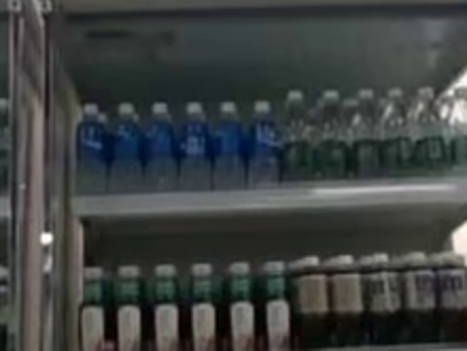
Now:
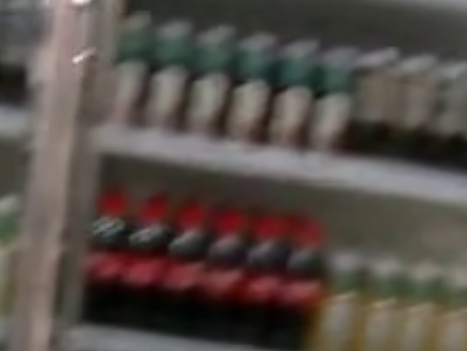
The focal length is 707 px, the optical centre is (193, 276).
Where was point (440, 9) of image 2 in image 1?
[355, 209]
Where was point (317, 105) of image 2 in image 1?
[267, 309]
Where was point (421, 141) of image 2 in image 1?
[368, 323]
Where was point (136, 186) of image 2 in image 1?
out of view
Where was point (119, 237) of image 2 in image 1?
out of view
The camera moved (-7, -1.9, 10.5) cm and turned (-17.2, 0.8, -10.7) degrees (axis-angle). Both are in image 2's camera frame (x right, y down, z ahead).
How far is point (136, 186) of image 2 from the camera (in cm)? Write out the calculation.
In image 1: out of view, so can't triangulate
Depth ≈ 150.9 cm
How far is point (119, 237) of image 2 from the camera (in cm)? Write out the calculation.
In image 1: out of view, so can't triangulate
Depth ≈ 125.4 cm
